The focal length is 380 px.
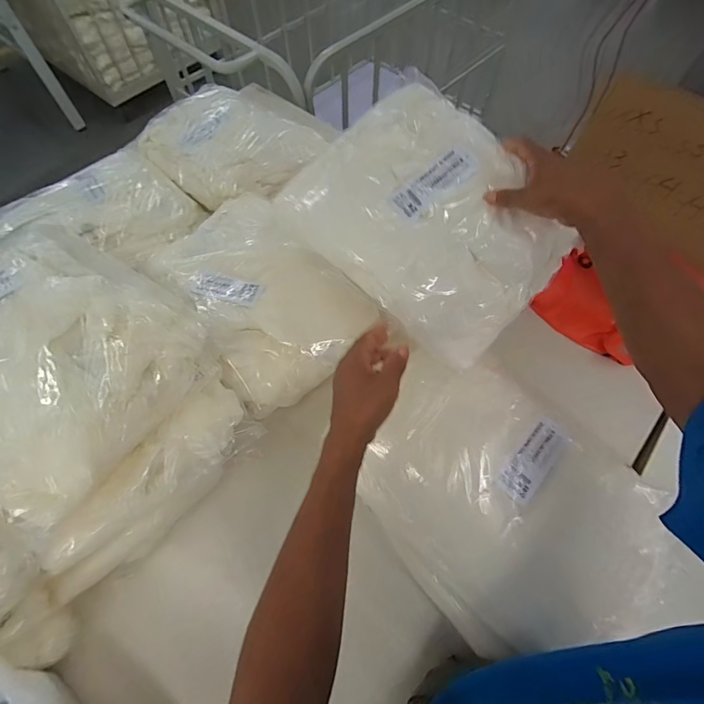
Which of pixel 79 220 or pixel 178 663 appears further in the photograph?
pixel 79 220

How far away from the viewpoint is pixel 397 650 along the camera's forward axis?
1.562ft

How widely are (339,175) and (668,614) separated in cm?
66.3

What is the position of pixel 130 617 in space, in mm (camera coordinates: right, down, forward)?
(-289, 346, 492)

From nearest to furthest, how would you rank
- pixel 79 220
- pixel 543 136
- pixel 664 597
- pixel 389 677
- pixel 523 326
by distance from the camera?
pixel 664 597 < pixel 389 677 < pixel 523 326 < pixel 79 220 < pixel 543 136

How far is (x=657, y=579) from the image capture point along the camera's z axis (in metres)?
0.416

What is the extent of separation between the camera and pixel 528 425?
0.509m

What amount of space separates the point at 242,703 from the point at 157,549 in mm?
319

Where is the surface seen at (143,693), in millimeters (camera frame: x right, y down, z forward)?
(-258, 423, 466)

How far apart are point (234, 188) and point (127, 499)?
56.1cm

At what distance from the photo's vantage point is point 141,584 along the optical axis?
507 mm

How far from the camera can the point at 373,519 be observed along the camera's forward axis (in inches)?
20.82

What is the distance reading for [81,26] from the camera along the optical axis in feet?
4.917

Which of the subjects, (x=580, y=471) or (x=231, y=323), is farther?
(x=231, y=323)

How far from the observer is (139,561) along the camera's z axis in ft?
1.675

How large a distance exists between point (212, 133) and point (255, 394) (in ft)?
1.859

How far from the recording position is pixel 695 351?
0.325 metres

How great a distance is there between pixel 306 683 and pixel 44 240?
1.967 ft

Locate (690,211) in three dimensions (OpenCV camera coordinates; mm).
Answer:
(479, -199, 533)

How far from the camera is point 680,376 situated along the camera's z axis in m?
0.334

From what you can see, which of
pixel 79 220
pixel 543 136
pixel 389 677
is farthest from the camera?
pixel 543 136

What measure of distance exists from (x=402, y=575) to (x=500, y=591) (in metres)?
0.124

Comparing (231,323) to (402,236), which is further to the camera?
(231,323)
